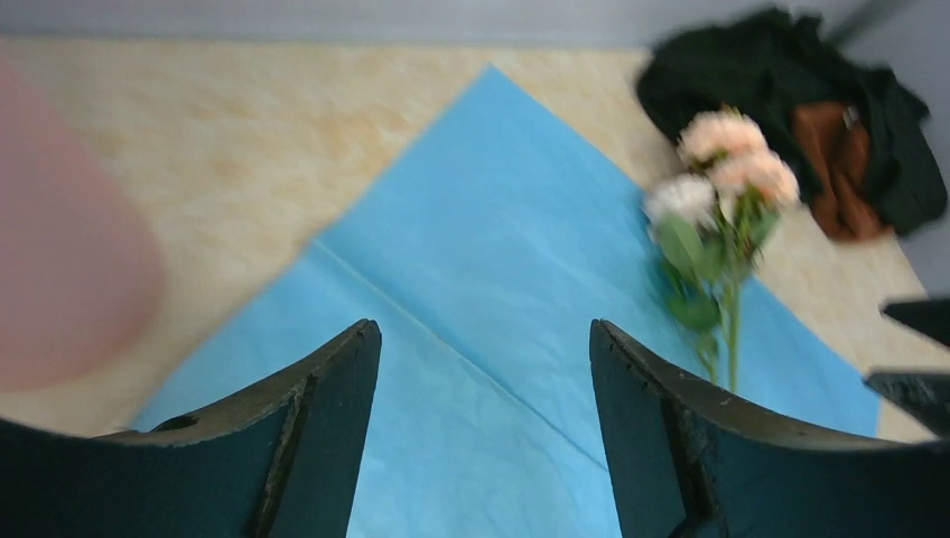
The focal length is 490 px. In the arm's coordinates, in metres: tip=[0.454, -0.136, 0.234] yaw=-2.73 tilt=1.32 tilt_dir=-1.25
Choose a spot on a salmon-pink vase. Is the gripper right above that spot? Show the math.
Salmon-pink vase: pixel (81, 257)
Where the gripper would land: (386, 420)
Gap right in the picture ~ -0.199 m
Gap up in the picture ~ 0.088 m
Picture right, in the arm's axes = (cos(yaw), sin(yaw)) = (cos(-2.73), sin(-2.73)) = (-0.916, -0.400)
Picture up, in the arm's axes = (-sin(yaw), cos(yaw)) = (0.400, -0.916)
Move = gap right * picture right + gap up * picture up = -0.199 * (-0.916, -0.400) + 0.088 * (0.400, -0.916) = (0.217, -0.001) m
Target = tip + move = (0.454, -0.136) + (0.217, -0.001) = (0.671, -0.137) m
Length of the move = sqrt(0.217**2 + (-0.001)**2) = 0.217 m
Lined up (within 0.02 m)? 0.217 >= 0.02, so no
